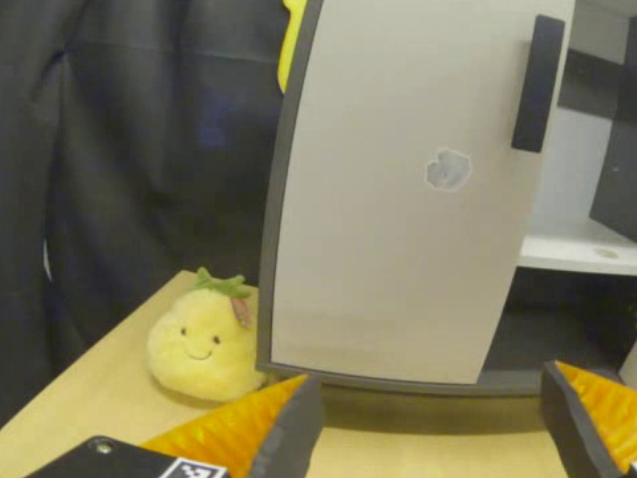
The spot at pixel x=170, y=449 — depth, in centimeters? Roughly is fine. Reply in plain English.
Looking through the camera, the spot at pixel x=170, y=449 is about 11cm away.
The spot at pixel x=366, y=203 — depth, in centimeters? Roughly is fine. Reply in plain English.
Looking through the camera, the spot at pixel x=366, y=203 is about 42cm away.
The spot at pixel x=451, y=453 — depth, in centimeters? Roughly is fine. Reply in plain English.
Looking through the camera, the spot at pixel x=451, y=453 is about 50cm away.
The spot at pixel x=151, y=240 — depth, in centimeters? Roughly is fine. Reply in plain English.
Looking through the camera, the spot at pixel x=151, y=240 is about 98cm away.
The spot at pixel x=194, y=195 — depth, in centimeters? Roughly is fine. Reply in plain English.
Looking through the camera, the spot at pixel x=194, y=195 is about 97cm away.
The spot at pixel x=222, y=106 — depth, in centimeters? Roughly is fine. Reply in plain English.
Looking through the camera, the spot at pixel x=222, y=106 is about 90cm away.
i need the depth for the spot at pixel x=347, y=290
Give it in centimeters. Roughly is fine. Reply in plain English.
The camera is separated from the spot at pixel x=347, y=290 by 46cm.
